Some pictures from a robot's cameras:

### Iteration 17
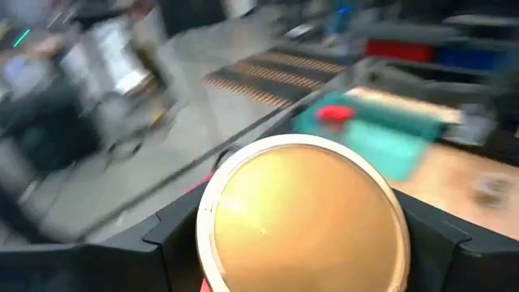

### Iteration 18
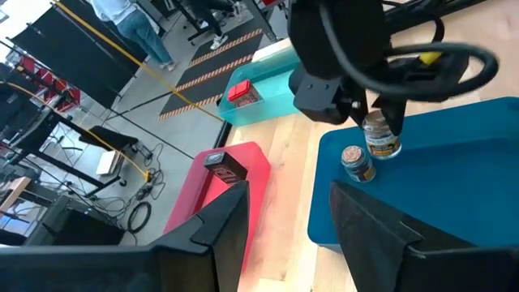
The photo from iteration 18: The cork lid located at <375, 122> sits 0.245 m from the gripper's fingertips.
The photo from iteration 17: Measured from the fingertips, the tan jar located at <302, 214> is 0.033 m away.
